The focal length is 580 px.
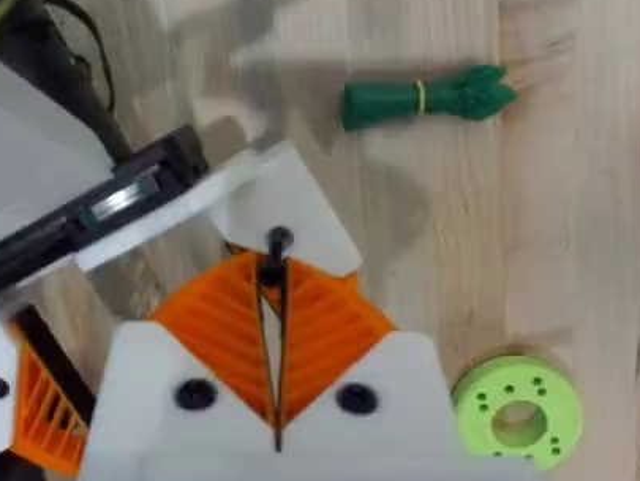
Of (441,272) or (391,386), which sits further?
(441,272)

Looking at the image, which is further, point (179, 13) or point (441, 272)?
point (441, 272)

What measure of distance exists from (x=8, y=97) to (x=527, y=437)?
40.4cm

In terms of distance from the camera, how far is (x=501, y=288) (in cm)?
41.1

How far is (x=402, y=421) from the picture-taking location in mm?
125

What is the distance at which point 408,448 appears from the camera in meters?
0.117

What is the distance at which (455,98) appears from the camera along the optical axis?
35.4 centimetres

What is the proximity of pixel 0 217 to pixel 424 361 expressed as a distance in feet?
0.446

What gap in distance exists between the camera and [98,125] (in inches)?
8.12

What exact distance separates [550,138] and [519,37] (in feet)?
0.219

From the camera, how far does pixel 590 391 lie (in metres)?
0.433

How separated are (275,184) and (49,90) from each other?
85mm

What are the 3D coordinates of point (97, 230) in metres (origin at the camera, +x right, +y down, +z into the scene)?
(-0.078, -0.004, 0.195)

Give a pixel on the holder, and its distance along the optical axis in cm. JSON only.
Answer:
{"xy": [90, 219], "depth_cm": 19.3}

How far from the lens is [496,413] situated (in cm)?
43.5

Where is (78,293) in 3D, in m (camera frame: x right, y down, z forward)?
(-0.173, 0.038, 0.400)

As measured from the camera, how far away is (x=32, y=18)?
0.191m

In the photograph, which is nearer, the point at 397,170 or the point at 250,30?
the point at 250,30
